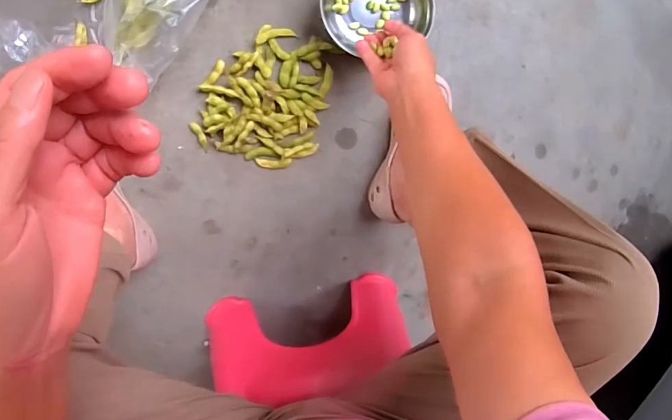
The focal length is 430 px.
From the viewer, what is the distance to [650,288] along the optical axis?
0.867 feet

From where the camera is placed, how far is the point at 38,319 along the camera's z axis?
0.385 ft

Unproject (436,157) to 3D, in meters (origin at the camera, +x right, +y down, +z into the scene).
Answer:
(0.082, -0.043, 0.339)

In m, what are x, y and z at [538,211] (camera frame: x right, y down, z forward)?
(0.183, -0.001, 0.354)

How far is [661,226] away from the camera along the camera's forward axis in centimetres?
86.2

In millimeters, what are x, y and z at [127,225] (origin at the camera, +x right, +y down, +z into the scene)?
(-277, 17, 520)

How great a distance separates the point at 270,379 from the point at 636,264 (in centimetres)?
44.1

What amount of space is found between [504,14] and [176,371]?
0.845 metres

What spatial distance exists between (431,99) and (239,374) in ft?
1.380

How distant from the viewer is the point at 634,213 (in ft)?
2.666

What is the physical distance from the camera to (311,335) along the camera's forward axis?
734mm

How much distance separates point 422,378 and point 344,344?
0.644 ft

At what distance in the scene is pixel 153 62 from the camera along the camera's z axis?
47.6 cm

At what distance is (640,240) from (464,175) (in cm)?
86.8

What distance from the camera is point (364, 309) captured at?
1.995ft

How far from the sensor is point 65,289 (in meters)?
0.136

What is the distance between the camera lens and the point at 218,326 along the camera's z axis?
627mm

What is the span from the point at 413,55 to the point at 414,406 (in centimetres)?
33.7
